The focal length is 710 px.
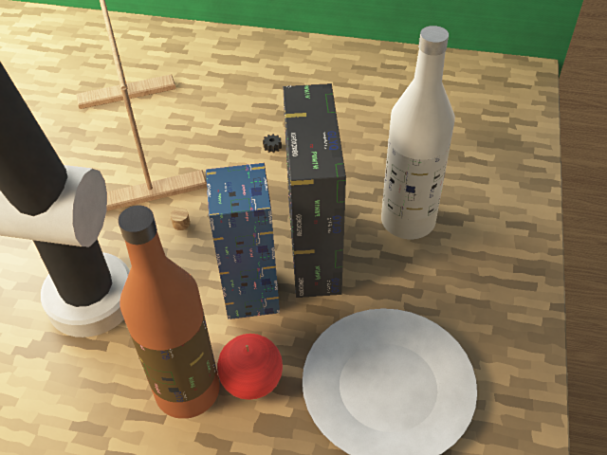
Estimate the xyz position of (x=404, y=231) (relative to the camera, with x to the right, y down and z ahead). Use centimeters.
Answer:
(13.6, 0.6, 95.8)

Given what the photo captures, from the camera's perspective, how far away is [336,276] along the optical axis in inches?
34.58

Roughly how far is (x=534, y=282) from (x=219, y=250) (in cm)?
41.6

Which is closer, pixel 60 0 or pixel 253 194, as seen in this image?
pixel 253 194

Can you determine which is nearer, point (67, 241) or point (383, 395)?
point (67, 241)

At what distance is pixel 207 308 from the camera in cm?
90.0

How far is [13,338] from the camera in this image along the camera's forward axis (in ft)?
2.88

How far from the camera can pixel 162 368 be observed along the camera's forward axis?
0.72 meters

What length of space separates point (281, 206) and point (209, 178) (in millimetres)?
249

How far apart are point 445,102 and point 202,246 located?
0.38 metres

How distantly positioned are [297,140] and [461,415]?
35.4cm

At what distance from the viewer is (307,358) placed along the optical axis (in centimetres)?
83.2

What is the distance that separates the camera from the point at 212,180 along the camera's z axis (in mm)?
772

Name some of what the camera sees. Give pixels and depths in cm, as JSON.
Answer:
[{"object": "cylinder", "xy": [180, 219], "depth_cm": 97.2}, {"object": "gear", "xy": [272, 143], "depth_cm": 107.7}]

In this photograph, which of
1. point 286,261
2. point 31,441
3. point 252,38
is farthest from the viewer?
point 252,38

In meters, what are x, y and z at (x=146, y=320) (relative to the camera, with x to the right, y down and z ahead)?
(-0.146, 0.087, 0.658)

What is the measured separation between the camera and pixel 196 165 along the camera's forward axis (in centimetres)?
106.9

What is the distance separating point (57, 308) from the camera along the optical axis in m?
0.86
